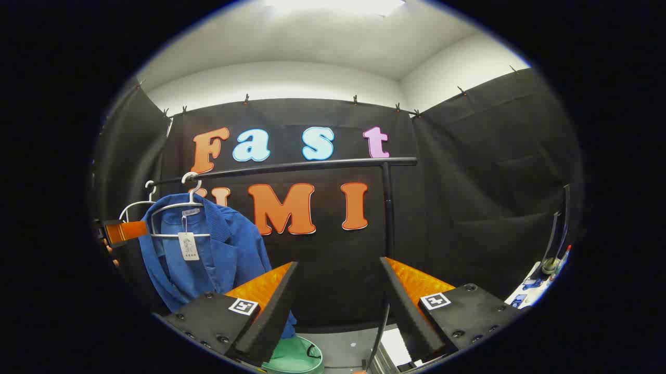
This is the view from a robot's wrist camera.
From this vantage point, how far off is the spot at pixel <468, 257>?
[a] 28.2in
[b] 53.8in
a
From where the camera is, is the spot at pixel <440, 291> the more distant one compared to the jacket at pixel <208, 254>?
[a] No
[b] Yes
a
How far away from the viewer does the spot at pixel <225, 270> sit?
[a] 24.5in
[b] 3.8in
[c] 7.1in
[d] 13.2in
d
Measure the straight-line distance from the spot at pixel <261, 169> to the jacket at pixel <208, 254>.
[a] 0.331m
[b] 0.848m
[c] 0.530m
a
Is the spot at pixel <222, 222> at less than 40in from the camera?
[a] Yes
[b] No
a
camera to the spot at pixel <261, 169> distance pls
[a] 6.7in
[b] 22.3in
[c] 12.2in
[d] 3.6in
c
